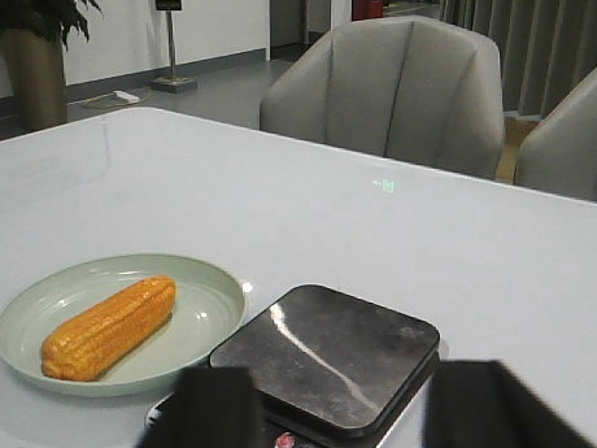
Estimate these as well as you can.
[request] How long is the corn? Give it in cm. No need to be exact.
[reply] 13 centimetres
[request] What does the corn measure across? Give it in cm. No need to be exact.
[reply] 4 centimetres
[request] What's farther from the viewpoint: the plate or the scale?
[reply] The plate
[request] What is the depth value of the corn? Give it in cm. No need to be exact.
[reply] 48 centimetres
